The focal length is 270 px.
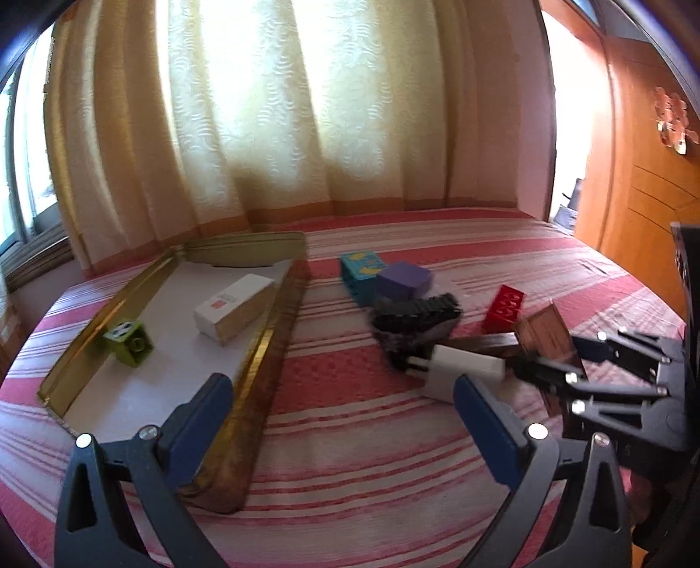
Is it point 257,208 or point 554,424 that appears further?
point 257,208

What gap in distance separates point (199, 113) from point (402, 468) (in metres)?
0.51

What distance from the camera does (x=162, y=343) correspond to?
0.22m

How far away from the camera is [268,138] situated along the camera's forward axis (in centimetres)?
38.5

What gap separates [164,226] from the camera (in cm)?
40.4

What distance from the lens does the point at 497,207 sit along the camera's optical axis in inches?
23.16

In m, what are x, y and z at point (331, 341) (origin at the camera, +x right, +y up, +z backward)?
(-0.009, -0.036, -0.226)

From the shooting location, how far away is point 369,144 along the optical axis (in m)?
0.43

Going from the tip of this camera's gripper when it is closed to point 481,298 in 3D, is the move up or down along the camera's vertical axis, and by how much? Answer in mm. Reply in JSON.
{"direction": "up", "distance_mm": 35}

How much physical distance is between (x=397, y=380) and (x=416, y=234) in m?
0.30

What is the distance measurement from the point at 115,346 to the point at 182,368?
0.08m

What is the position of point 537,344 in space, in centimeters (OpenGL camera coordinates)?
(12.5, -3.0, -13.7)

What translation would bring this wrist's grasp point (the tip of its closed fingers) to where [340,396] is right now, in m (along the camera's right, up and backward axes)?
(-0.001, -0.033, -0.047)

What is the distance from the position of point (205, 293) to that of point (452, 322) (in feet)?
0.86

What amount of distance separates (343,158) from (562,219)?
159.64 inches

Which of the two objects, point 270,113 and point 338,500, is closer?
point 338,500

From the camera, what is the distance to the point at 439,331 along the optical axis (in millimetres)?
183

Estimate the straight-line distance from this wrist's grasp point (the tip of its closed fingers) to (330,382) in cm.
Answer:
6.5

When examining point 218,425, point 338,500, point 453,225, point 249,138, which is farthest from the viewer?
point 453,225

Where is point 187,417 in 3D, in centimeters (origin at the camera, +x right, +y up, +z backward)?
(-5.2, -3.9, -7.2)

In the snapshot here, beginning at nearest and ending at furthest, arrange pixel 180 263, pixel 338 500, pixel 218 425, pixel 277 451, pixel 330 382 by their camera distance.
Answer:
pixel 218 425
pixel 338 500
pixel 277 451
pixel 330 382
pixel 180 263

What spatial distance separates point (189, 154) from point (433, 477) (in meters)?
0.51

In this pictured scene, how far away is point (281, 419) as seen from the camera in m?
0.16

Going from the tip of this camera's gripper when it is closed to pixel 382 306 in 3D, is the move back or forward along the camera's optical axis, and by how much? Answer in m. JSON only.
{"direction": "forward", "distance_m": 0.058}

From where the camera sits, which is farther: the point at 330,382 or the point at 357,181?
the point at 357,181

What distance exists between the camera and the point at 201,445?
0.07 metres

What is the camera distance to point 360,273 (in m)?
0.26
